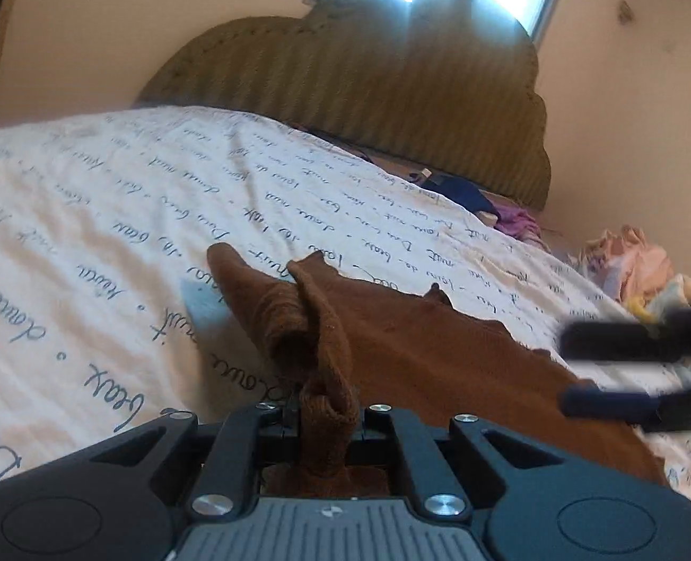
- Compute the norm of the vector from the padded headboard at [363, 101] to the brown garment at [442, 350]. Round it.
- roughly 112 centimetres
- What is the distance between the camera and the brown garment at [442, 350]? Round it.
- roughly 32 centimetres
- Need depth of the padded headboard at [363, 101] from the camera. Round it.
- roughly 122 centimetres
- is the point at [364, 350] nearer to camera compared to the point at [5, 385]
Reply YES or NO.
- NO
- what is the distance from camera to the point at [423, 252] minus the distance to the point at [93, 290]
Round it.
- roughly 30 centimetres
